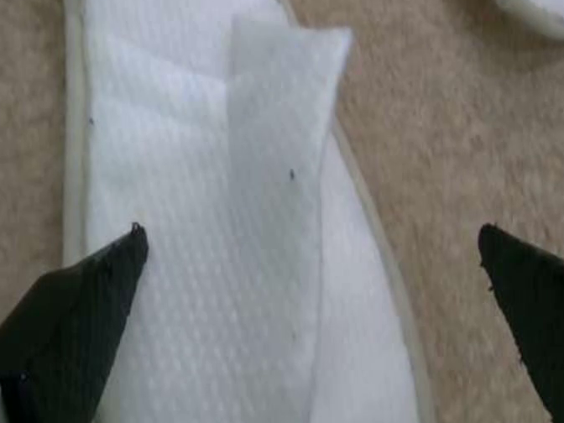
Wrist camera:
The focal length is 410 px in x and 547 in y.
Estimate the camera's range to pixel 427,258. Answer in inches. It's 6.5 inches away.
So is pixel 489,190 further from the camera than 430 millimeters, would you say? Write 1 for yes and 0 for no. 0
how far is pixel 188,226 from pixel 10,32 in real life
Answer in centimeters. My estimate is 7.9 centimeters.
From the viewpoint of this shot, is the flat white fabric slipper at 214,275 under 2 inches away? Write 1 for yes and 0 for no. 0
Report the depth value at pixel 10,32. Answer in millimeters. Approximately 140 millimeters.
